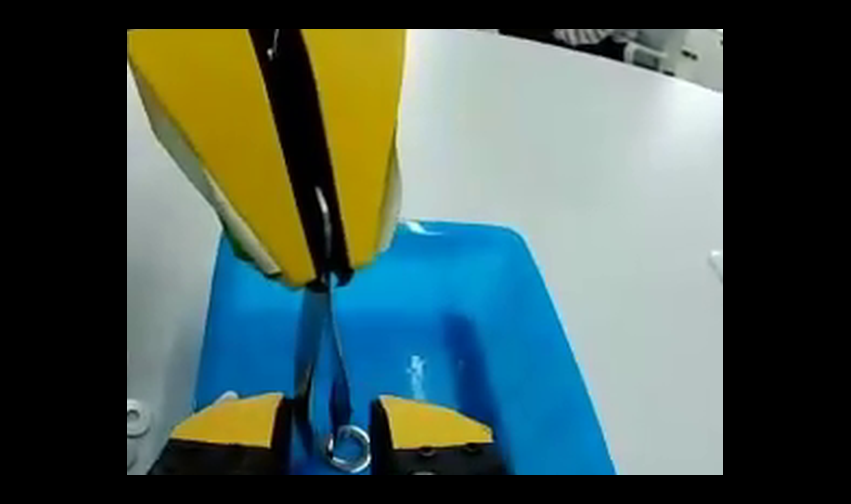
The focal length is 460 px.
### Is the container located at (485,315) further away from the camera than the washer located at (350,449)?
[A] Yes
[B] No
[A] Yes

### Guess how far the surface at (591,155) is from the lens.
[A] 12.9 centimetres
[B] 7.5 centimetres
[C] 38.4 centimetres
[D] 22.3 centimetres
[C] 38.4 centimetres

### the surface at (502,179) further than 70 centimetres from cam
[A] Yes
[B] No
[B] No

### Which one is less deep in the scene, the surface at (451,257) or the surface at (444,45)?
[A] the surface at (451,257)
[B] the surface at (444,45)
[A] the surface at (451,257)

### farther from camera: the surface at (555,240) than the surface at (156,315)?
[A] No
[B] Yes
[B] Yes

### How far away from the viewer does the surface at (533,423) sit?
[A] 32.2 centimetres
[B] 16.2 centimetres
[B] 16.2 centimetres

